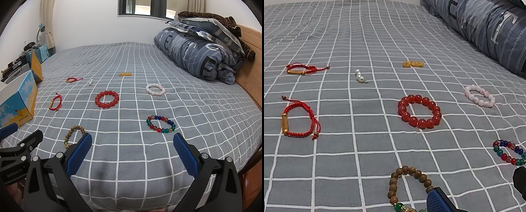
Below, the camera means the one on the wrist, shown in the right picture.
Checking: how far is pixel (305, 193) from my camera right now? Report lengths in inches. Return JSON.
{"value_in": 6.7}
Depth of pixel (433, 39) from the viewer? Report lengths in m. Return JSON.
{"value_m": 0.786}
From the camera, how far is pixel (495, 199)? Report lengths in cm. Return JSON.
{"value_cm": 20.4}
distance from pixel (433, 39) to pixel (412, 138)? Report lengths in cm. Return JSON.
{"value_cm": 62.0}
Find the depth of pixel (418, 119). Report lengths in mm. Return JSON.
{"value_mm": 301}
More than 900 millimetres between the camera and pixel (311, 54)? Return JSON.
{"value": false}
